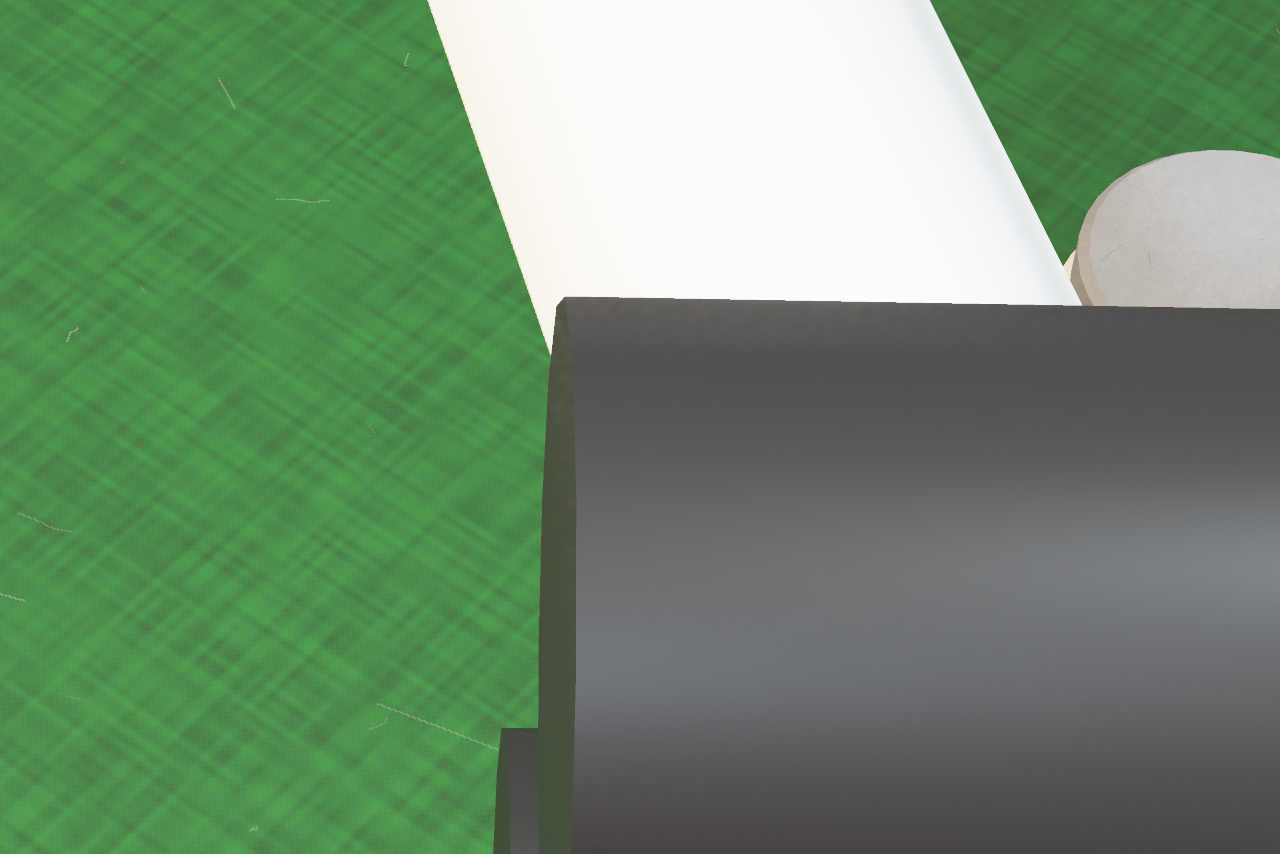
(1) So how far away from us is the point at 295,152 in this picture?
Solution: Approximately 92.9cm
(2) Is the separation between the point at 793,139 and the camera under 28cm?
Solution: Nope
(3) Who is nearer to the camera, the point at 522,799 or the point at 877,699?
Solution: The point at 877,699
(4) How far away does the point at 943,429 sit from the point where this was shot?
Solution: Approximately 41.9cm
